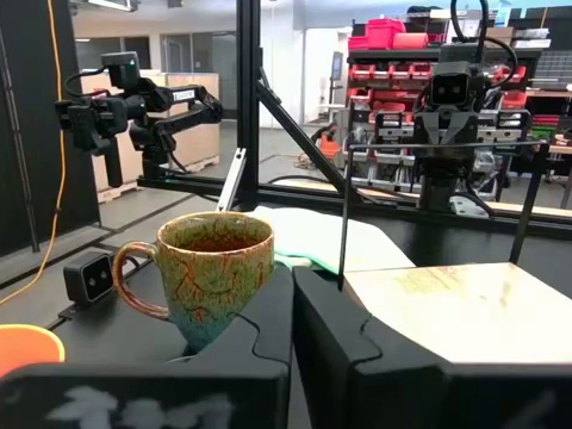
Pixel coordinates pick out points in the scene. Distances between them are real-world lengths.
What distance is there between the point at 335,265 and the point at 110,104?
55.2 centimetres

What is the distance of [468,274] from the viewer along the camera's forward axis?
0.424 meters

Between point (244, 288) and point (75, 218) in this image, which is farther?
point (75, 218)

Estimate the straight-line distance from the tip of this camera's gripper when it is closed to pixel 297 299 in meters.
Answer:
0.022

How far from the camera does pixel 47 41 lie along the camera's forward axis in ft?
7.460

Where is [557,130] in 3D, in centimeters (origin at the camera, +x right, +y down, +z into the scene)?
(169.5, -52.9, 256.6)

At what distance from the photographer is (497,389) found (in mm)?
36

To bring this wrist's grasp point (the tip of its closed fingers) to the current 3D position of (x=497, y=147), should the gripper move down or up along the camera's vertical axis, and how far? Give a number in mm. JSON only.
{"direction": "up", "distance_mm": 102}

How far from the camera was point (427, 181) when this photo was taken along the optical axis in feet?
2.313

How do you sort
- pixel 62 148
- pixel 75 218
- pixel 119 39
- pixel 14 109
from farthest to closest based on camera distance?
1. pixel 119 39
2. pixel 75 218
3. pixel 62 148
4. pixel 14 109

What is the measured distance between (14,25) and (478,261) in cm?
264.3

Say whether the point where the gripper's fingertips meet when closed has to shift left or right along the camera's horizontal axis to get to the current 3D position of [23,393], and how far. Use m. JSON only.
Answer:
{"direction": "left", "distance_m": 0.025}

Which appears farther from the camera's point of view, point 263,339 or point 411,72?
point 411,72

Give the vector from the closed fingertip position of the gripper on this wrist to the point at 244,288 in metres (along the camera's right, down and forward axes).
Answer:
(-0.033, 0.039, 0.189)

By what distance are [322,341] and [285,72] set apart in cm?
468.8

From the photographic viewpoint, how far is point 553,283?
1.678 feet

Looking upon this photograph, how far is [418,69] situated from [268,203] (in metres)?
1.856

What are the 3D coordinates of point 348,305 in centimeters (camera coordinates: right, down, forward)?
(1.3, 1.9, 8.0)

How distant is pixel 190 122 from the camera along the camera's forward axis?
0.941 metres

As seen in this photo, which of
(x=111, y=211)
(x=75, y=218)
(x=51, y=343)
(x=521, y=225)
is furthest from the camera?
(x=111, y=211)

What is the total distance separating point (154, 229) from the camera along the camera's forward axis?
292.6 cm

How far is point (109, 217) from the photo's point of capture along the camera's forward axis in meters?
3.133

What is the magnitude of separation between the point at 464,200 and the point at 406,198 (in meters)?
0.099

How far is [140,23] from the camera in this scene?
424.8 cm

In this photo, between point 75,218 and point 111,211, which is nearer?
point 75,218

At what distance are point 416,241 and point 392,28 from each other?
2.121 m

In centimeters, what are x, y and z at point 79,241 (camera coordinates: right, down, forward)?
(-148.8, 19.3, 262.6)
